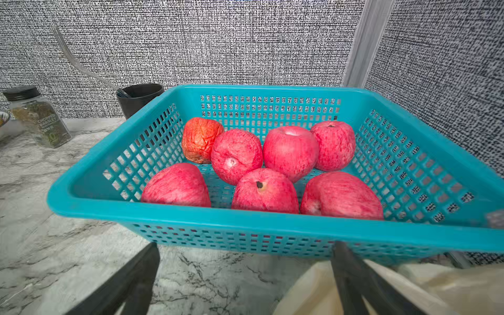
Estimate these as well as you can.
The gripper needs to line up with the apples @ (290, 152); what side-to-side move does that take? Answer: right 6 cm
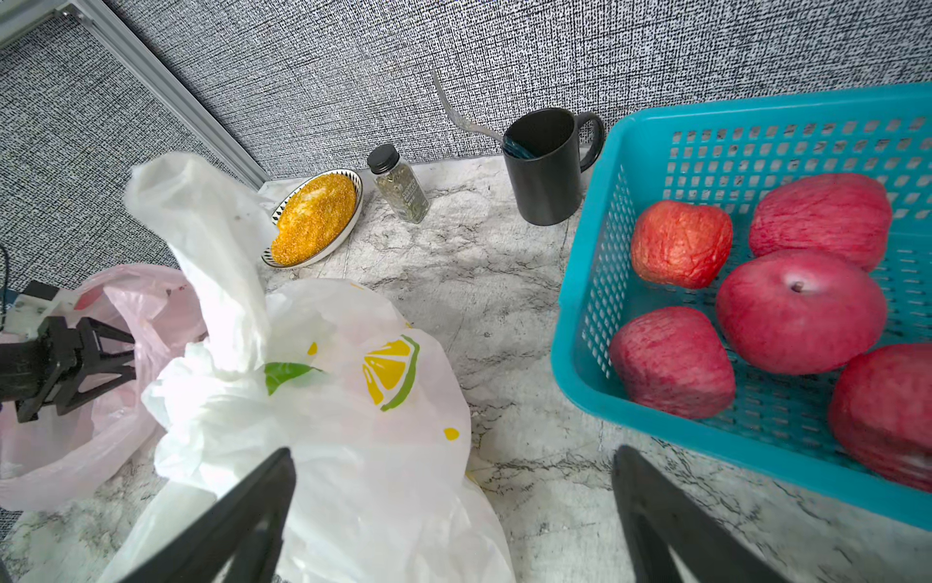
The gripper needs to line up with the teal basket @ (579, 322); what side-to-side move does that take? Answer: right 9 cm
